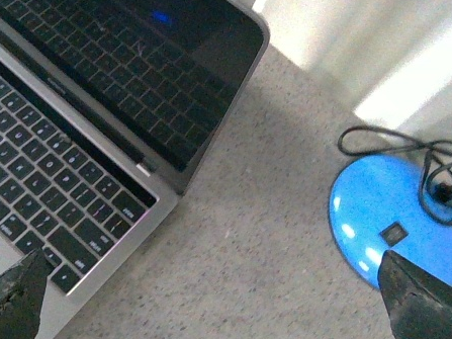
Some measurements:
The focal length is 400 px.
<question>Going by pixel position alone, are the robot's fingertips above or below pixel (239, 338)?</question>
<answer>In the shot, the robot's fingertips are above pixel (239, 338).</answer>
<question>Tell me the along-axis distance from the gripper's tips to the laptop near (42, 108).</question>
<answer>Roughly 26.2 centimetres ahead of the tips.</answer>
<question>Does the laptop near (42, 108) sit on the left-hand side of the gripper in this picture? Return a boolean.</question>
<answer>true</answer>
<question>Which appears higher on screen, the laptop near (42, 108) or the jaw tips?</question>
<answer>The laptop near (42, 108) is higher in the photo.</answer>
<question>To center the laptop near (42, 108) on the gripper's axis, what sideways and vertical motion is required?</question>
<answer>It's 12.4 centimetres left and 6.3 centimetres down.</answer>
